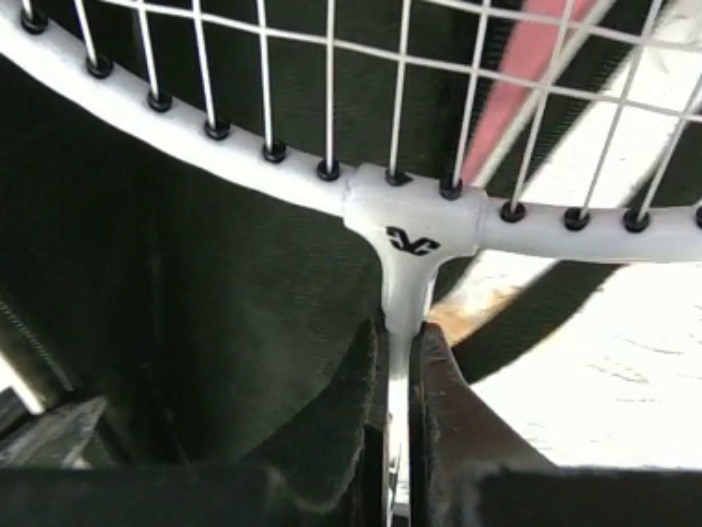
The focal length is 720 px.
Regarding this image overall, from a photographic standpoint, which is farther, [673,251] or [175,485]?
[673,251]

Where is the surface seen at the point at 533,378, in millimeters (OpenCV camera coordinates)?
(70, 44, 272)

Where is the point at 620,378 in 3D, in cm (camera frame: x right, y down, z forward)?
(9.5, 4.1, 24.9)

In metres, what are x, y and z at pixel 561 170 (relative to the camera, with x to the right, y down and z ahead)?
(0.063, -0.028, 0.214)

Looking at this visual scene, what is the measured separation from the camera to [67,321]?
0.18m

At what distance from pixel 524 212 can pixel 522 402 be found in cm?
18.5

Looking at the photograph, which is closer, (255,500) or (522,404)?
(255,500)

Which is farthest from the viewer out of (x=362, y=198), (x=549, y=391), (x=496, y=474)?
(x=549, y=391)

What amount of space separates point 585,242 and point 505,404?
0.19m

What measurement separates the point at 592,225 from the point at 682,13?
0.09 metres

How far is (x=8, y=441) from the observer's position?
17.0 cm

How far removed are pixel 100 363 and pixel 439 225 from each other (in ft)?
0.39

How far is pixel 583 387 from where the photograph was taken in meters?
0.26

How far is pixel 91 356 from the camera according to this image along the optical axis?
0.19m

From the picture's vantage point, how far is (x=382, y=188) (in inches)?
4.40

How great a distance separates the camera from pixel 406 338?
0.429 feet

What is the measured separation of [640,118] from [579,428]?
13.3cm

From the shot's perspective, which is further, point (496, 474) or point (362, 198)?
point (362, 198)

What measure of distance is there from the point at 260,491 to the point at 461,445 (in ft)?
0.18

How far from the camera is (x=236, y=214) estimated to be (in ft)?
0.85

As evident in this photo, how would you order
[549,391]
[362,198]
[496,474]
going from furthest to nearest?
[549,391] > [362,198] > [496,474]

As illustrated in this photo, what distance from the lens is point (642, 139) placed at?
194mm

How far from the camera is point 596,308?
23.7 cm
